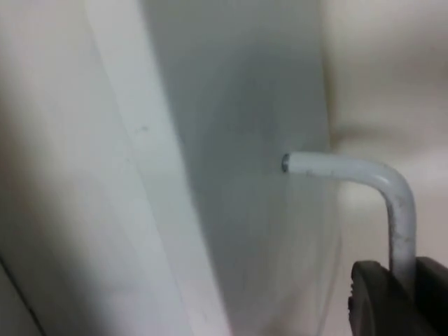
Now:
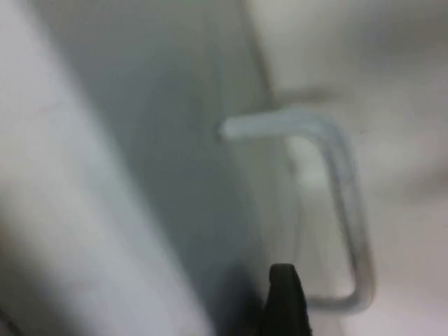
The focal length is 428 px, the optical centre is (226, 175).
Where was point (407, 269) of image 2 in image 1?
hidden
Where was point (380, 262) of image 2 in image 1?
hidden
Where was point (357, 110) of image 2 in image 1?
[402, 150]
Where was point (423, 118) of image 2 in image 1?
out of view
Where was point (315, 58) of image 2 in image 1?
[363, 94]
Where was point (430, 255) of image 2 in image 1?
out of view
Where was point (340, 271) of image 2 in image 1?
hidden
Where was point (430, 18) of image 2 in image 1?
out of view
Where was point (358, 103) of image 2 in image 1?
[403, 143]
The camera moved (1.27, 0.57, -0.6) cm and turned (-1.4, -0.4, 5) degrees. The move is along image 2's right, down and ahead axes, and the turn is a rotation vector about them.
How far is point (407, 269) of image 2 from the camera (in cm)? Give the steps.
Same point in image 1: hidden, so can't triangulate
Estimated depth: about 17.3 cm
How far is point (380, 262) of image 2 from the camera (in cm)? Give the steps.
Same point in image 1: hidden, so can't triangulate
Estimated depth: about 17.8 cm
